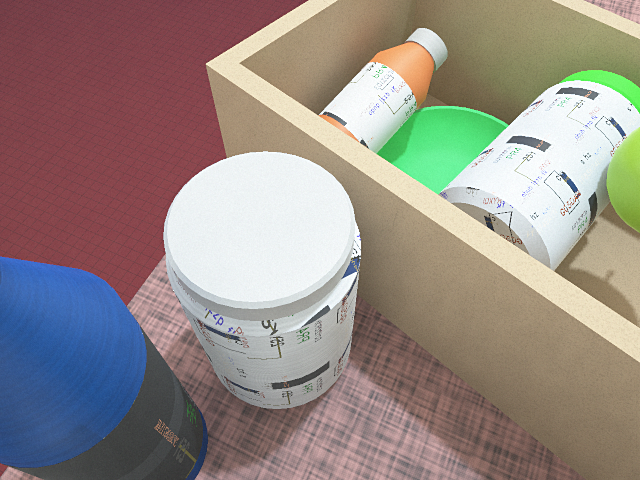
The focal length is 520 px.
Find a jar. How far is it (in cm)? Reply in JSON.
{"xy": [267, 274], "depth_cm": 20.6}
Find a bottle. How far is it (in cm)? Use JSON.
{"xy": [387, 90], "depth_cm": 34.2}
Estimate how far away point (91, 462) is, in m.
0.19
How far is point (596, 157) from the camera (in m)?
0.28
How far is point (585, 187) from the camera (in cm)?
27.3
